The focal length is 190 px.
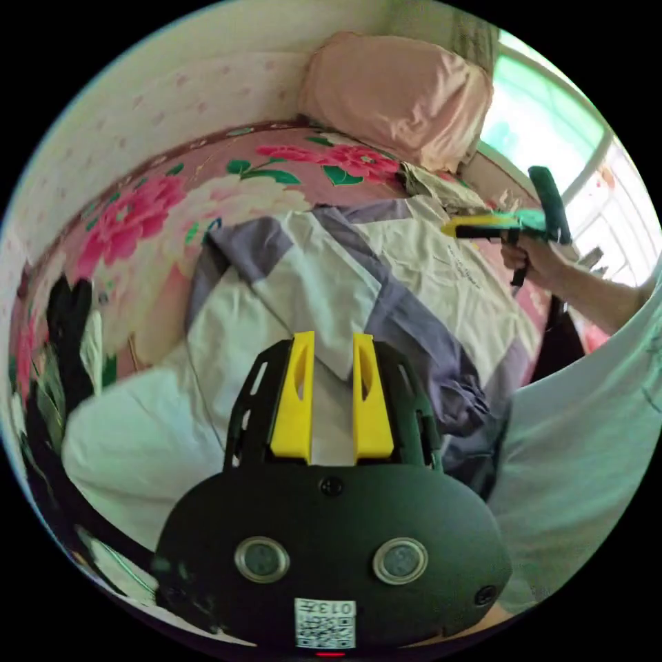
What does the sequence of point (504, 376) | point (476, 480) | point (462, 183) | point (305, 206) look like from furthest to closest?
1. point (462, 183)
2. point (305, 206)
3. point (504, 376)
4. point (476, 480)

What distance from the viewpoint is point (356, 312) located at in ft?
1.001

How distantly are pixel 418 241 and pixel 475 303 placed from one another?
0.666 feet

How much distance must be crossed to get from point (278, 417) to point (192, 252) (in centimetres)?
44.5

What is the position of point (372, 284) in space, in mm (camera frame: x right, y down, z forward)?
(70, -92, 332)

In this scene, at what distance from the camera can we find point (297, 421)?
0.231ft

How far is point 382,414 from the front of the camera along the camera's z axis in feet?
0.240

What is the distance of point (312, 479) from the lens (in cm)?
4.7

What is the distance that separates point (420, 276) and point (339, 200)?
0.322 m

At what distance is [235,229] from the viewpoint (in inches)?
12.51

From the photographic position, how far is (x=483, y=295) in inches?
15.64

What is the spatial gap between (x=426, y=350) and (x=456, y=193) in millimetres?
664

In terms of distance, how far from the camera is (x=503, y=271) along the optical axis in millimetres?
496

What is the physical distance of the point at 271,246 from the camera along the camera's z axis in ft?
1.041

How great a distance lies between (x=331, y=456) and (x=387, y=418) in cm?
19.5

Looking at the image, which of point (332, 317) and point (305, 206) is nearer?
point (332, 317)

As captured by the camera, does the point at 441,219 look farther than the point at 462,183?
No

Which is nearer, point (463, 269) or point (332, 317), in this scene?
point (332, 317)

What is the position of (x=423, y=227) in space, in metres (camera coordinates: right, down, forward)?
(0.246, -0.296, 0.450)

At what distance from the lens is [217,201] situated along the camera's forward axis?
16.07 inches

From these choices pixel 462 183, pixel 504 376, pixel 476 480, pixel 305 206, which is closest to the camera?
pixel 476 480

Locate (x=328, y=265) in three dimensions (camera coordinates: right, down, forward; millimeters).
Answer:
(-8, -122, 323)

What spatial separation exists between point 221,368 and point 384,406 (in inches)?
8.67
